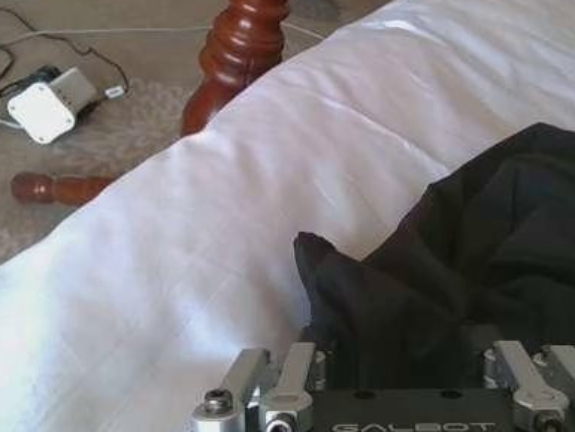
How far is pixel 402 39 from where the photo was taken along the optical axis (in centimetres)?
50.7

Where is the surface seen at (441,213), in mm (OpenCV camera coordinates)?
(77, -2, 290)

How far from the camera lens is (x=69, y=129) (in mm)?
1190

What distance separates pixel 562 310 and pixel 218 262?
14.6 cm

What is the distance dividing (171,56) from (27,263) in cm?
147.1

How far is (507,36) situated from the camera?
63.1 cm

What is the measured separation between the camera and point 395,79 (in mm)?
430

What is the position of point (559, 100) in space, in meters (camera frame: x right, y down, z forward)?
(0.271, -0.115, 0.557)

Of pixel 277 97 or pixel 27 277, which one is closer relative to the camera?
pixel 27 277

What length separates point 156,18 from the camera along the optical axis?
174.6 centimetres

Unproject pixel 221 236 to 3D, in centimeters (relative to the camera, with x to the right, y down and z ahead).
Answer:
(-2.7, 0.9, 25.9)

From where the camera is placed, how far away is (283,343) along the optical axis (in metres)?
0.24

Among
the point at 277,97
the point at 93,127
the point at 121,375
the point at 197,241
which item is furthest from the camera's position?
the point at 93,127

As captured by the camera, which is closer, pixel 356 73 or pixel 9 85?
pixel 356 73

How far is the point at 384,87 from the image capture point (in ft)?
1.36

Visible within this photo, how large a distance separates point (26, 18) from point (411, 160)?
1.44 metres

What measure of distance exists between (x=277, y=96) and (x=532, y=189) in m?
0.16

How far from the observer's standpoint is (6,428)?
7.42 inches

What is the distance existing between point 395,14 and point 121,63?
1.05 m

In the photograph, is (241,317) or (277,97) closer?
(241,317)

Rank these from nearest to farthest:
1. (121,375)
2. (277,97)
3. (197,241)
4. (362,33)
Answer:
(121,375)
(197,241)
(277,97)
(362,33)

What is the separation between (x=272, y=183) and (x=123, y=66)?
132.2 cm

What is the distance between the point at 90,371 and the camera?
20.6cm
